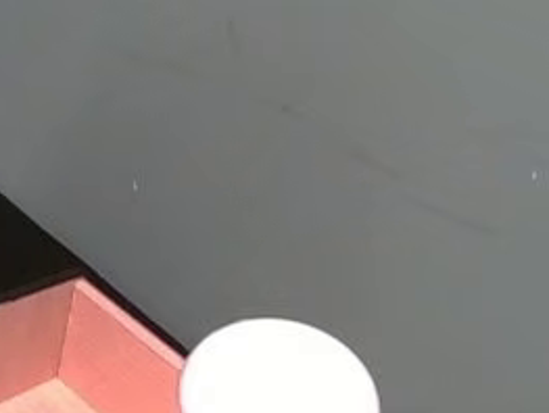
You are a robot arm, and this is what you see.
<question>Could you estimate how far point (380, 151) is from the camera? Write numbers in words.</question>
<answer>seventeen inches</answer>
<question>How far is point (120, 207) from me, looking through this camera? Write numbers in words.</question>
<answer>twenty-three inches</answer>
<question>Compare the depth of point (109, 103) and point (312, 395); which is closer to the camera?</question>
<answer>point (312, 395)</answer>
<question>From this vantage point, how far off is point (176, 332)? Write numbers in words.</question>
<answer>twenty-two inches</answer>
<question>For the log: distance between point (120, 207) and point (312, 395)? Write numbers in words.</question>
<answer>eighteen inches</answer>
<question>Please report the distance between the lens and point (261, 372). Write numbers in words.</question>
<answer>five inches</answer>
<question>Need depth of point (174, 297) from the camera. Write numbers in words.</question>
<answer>twenty-two inches</answer>
